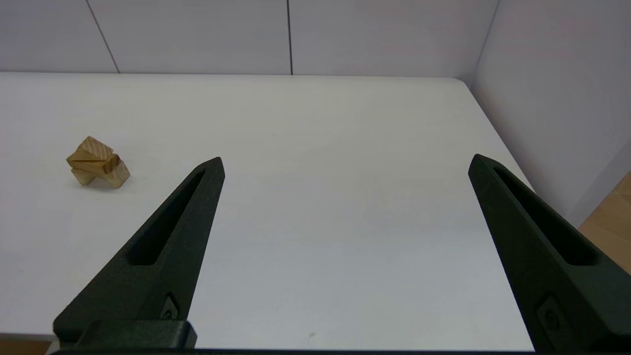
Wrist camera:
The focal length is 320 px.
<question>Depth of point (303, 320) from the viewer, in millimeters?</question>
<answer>Roughly 299 millimeters</answer>
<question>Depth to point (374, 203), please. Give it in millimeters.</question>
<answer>Roughly 413 millimeters</answer>
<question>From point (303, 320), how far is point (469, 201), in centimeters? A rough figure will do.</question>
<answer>Roughly 26 centimeters</answer>
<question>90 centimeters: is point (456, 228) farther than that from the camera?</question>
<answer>No</answer>
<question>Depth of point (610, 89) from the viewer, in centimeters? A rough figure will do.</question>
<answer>Roughly 35 centimeters</answer>
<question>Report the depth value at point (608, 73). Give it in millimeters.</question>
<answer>Roughly 351 millimeters</answer>
